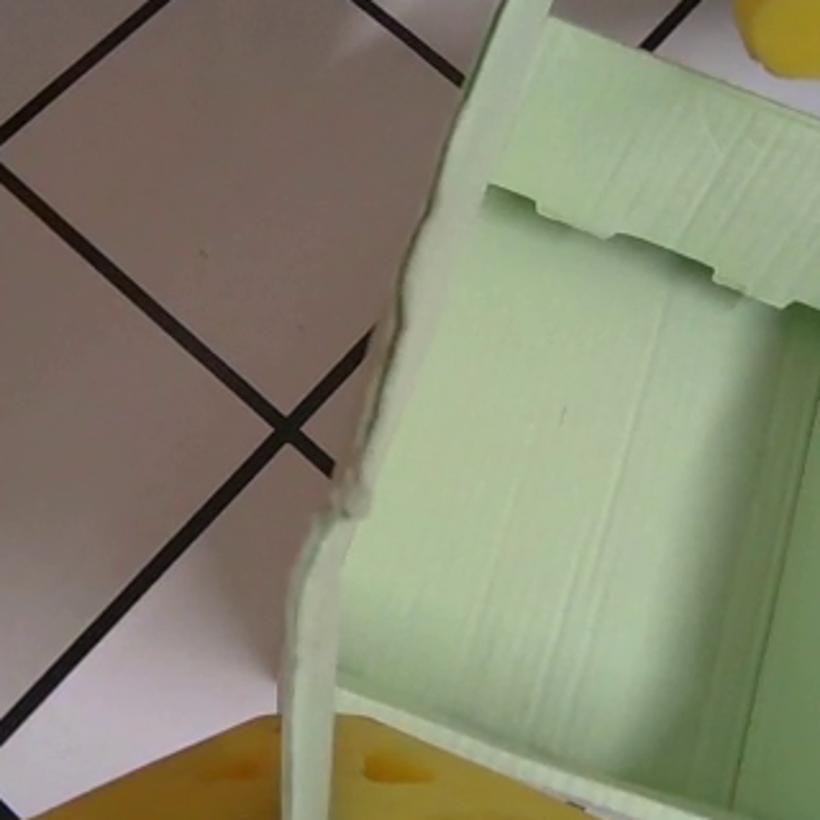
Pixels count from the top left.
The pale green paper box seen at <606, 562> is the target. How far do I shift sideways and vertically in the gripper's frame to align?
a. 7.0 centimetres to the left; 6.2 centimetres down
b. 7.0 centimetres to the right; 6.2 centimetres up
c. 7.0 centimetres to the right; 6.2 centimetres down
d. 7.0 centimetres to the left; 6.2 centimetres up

c

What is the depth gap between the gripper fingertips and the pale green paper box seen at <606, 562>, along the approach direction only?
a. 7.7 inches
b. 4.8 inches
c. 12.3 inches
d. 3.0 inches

b

